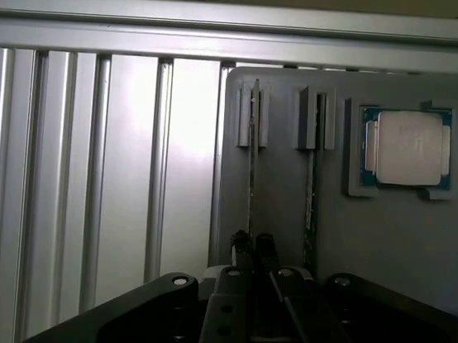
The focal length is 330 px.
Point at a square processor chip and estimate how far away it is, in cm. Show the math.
Location: (405, 149)
Edges: (362, 146), (449, 149)
Size in the image = √((449 - 362)² + (149 - 146)²) = 87 px
True size ≈ 5.0 cm
Depth = focal length · true size / size in the image = 330 · 5.0 / 87 = 19.0 cm
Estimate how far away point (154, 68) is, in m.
0.206
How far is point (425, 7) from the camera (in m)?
1.068
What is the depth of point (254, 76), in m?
0.196
